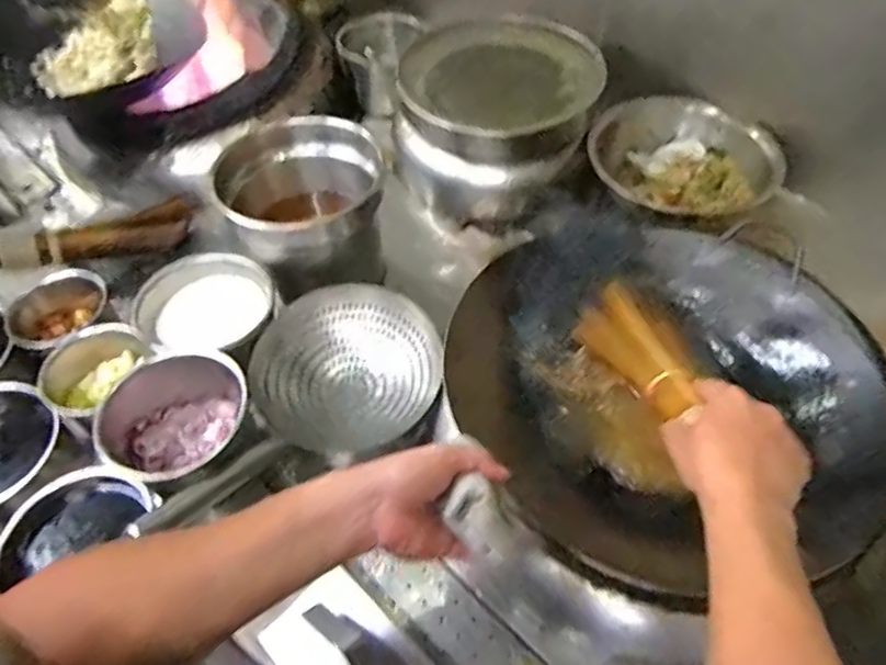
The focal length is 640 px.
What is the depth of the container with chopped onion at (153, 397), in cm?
74.3
